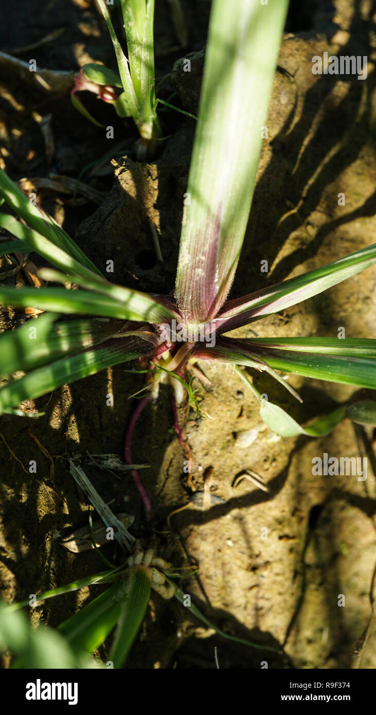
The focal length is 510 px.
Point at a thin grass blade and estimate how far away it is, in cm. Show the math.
Pixel: (130, 615)
Edge pixels: (115, 667), (144, 568)
Apparent size = √((144 - 115)² + (667 - 568)²) = 103 px
Physical size ≈ 3.3 cm
Distance from the camera = focal length × physical size / apparent size = 510 × 3.3 / 103 = 16.3 cm
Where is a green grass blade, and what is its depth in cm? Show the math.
Pixel: (119, 297)
Edge pixels: (40, 269), (176, 317)
Apparent size = √((176 - 40)² + (317 - 269)²) = 144 px
Physical size ≈ 4.3 cm
Distance from the camera = focal length × physical size / apparent size = 510 × 4.3 / 144 = 15.2 cm
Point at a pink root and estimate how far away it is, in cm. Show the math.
Pixel: (129, 458)
Edge pixels: (139, 400), (146, 518)
Apparent size = √((146 - 139)² + (518 - 400)²) = 118 px
Physical size ≈ 4.7 cm
Distance from the camera = focal length × physical size / apparent size = 510 × 4.7 / 118 = 20.3 cm
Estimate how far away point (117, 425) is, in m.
0.203
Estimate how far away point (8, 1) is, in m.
0.251
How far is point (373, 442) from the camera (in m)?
0.246
